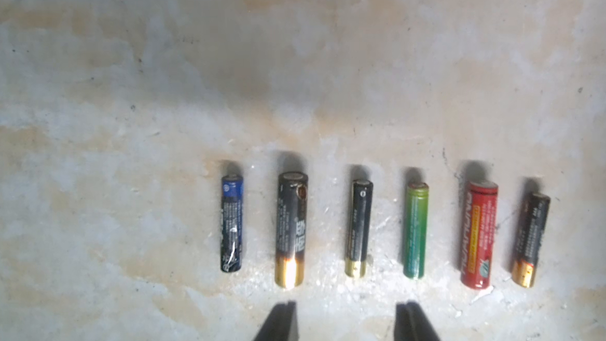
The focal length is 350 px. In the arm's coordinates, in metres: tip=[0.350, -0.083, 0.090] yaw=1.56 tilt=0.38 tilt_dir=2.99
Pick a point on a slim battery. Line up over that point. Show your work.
Slim battery: at (362, 187)
Where the gripper would land: (347, 221)
Error right in the image ≈ 0.007 m
Error up in the image ≈ 0.016 m
Image right, in the arm's axes = (cos(yaw), sin(yaw)) = (cos(1.56), sin(1.56)) = (0.011, 1.000)
Image up, in the arm's axes = (-sin(yaw), cos(yaw)) = (-1.000, 0.011)
Move = error right * image right + error up * image up = 0.007 * (0.011, 1.000) + 0.016 * (-1.000, 0.011) = (-0.016, 0.007) m
Goal = tip + move = (0.350, -0.083) + (-0.016, 0.007) = (0.334, -0.076) m
Length of the move = sqrt((-0.016)^2 + 0.007^2) = 0.017 m
Lined up already (within 0.02 m)? 0.017 < 0.02, so yes
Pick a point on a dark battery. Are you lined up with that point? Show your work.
Dark battery: at (292, 182)
Where the gripper would land: (347, 221)
Error right in the image ≈ -0.024 m
Error up in the image ≈ 0.020 m
Image right, in the arm's axes = (cos(yaw), sin(yaw)) = (cos(1.56), sin(1.56)) = (0.011, 1.000)
Image up, in the arm's axes = (-sin(yaw), cos(yaw)) = (-1.000, 0.011)
Move = error right * image right + error up * image up = -0.024 * (0.011, 1.000) + 0.020 * (-1.000, 0.011) = (-0.020, -0.024) m
Goal = tip + move = (0.350, -0.083) + (-0.020, -0.024) = (0.330, -0.107) m
Length of the move = sqrt((-0.020)^2 + (-0.024)^2) = 0.031 m
Lined up (within 0.02 m)? 0.031 >= 0.02, so no
